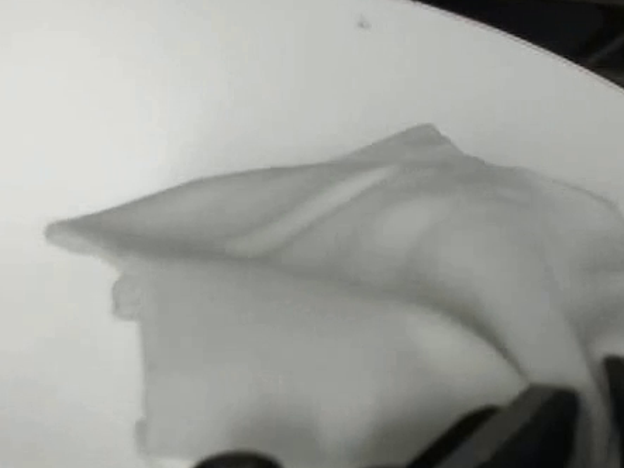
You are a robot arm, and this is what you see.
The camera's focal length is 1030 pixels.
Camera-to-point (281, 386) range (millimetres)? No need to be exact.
About 177 millimetres.
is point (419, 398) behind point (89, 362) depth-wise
No.
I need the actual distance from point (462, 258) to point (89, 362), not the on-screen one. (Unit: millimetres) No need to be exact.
About 309 millimetres.
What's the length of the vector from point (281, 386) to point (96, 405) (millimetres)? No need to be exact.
About 306 millimetres.
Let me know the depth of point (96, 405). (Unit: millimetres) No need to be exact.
About 464 millimetres.
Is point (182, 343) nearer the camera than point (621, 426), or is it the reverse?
Point (621, 426).
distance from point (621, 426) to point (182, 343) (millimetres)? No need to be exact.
About 80 millimetres.
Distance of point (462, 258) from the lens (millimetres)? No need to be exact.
About 188 millimetres.
